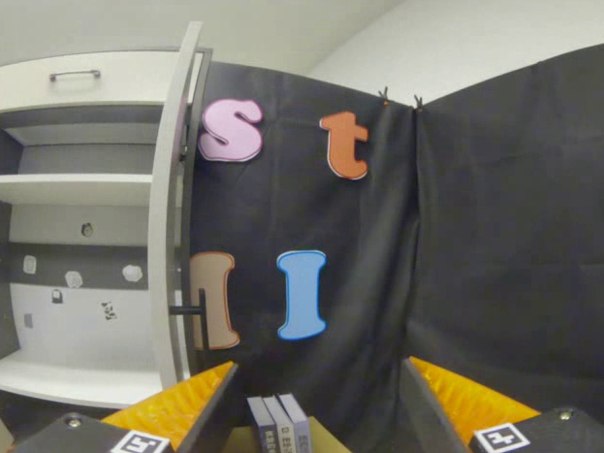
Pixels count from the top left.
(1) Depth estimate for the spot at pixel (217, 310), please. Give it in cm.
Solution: 83.1 centimetres
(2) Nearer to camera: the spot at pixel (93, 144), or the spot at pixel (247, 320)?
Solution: the spot at pixel (93, 144)
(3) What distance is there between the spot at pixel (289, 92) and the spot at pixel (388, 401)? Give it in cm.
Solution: 135.1 centimetres
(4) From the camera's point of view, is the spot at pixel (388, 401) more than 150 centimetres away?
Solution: nope
